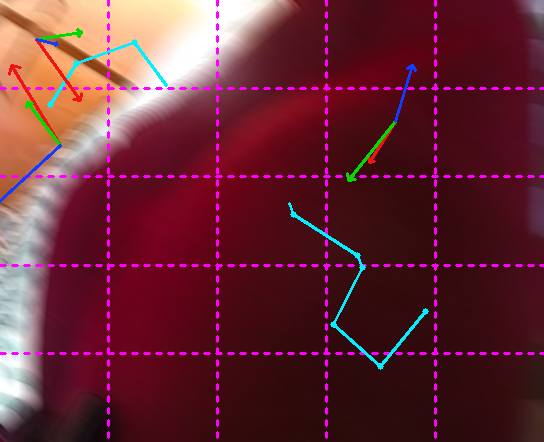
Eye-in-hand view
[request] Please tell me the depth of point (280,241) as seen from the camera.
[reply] approximately 0.094m
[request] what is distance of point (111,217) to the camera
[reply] approximately 0.173m
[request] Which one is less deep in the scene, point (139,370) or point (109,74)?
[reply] point (139,370)
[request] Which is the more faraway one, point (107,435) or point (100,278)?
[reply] point (100,278)
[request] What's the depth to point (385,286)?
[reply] approximately 0.084m
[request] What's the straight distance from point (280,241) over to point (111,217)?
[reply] approximately 0.103m
